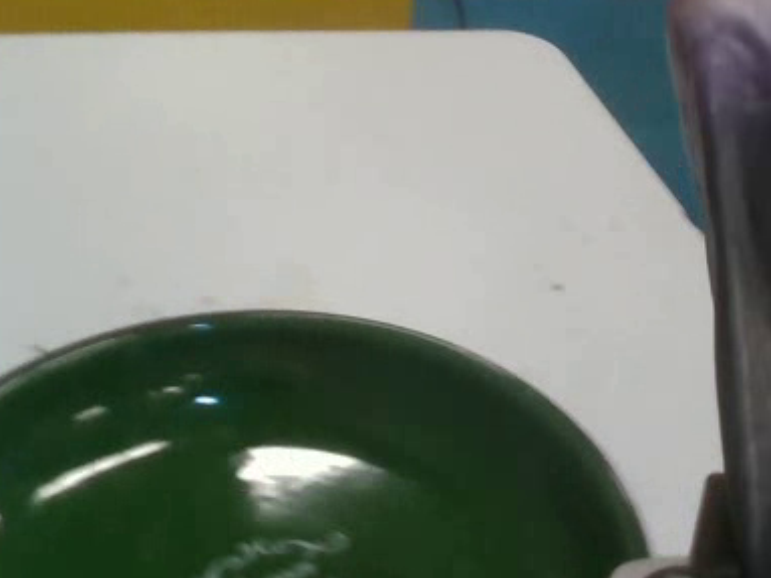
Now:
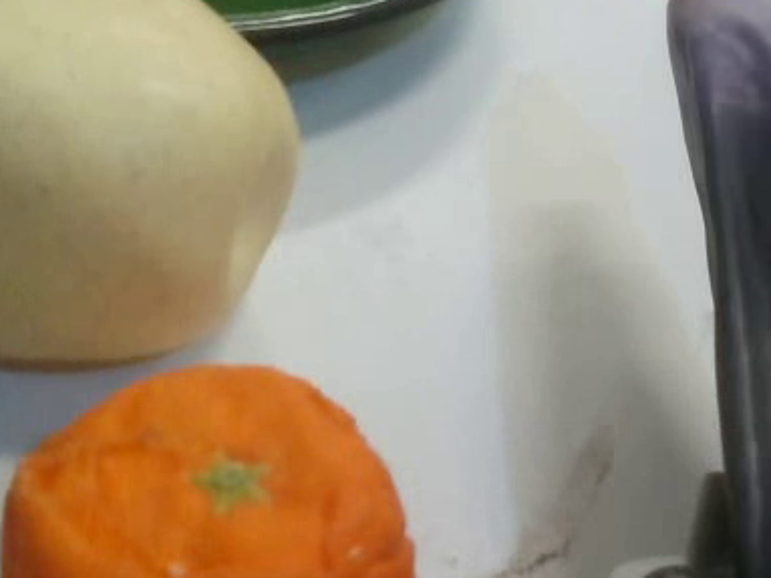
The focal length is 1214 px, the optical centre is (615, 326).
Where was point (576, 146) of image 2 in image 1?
out of view
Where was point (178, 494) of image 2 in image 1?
out of view
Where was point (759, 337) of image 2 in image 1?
moved
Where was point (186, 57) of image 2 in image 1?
out of view
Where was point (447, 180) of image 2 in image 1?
out of view
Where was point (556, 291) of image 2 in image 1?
out of view
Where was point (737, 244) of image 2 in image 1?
moved
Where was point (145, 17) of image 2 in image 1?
out of view
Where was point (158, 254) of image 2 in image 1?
out of view
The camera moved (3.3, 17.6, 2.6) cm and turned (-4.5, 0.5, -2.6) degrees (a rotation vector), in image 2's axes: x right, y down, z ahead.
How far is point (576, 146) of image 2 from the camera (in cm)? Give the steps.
In image 1: out of view, so can't triangulate
Estimated depth ≈ 32.3 cm
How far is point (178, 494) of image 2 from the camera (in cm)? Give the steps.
In image 1: out of view, so can't triangulate
Estimated depth ≈ 15.4 cm
